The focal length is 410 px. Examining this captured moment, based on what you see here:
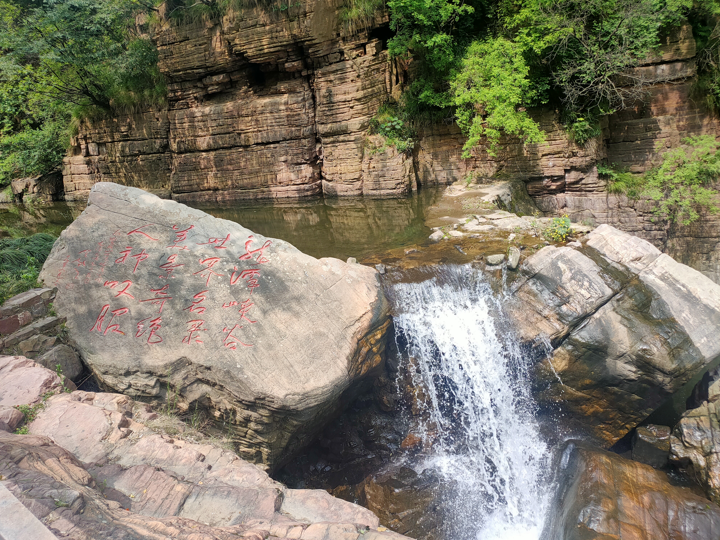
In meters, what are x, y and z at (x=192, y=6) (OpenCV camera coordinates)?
(-4.77, -7.48, 11.70)

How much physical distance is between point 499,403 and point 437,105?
759 cm

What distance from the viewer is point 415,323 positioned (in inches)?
226

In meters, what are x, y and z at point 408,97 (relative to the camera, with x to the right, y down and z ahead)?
(1.26, -4.48, 10.67)

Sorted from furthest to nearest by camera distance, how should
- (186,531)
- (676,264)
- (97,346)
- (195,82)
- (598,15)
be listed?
1. (195,82)
2. (598,15)
3. (676,264)
4. (97,346)
5. (186,531)

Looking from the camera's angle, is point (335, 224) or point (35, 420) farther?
point (335, 224)

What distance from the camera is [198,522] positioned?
3.07 metres

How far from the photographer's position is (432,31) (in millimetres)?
9536

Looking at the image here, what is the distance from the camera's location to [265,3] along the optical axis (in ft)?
35.5

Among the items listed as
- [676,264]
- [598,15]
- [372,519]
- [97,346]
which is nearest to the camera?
[372,519]

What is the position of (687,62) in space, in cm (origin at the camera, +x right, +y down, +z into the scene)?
(670, -424, 841)

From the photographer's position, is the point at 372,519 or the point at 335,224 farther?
the point at 335,224

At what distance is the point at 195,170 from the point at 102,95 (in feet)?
16.3

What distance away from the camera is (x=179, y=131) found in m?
13.2

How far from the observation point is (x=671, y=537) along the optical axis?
3.97 metres

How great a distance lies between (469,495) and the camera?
4.94m

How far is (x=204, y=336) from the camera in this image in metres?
4.50

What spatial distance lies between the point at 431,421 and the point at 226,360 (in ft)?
9.57

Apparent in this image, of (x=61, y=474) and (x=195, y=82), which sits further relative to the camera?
(x=195, y=82)

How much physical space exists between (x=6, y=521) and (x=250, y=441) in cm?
265

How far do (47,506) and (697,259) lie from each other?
1087 cm

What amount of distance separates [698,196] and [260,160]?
10.6 m

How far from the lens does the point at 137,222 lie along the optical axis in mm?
5080
